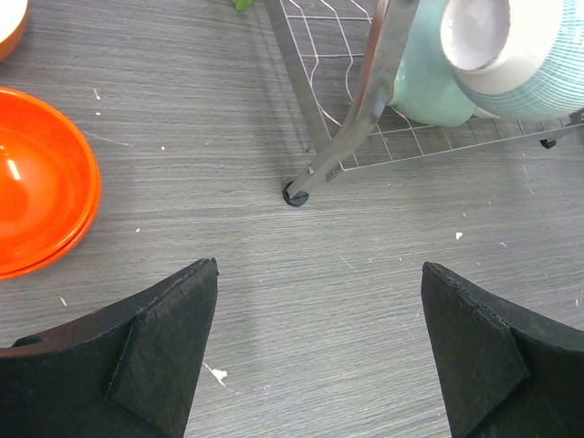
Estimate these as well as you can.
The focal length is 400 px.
- Depth of point (260, 326) from the viewer, in mm? No need to be exact.
- Approximately 324 mm.
- How far is point (63, 167) from where the picture was taken, in mm? No need to be exact.
- 271 mm from the camera.
- Is point (209, 67) farther from the camera than point (88, 418)? Yes or no?
- yes
- Report the depth value at point (316, 330). (in mm) No need to be exact.
- Close to 337 mm.
- From this vantage point, how far off is point (424, 118), in mm? No need to be exact.
- 336 mm.
- I need the actual distance from point (316, 330) to point (63, 167), not the on-screen one. (in mm) No need to be exact.
- Close to 225 mm.
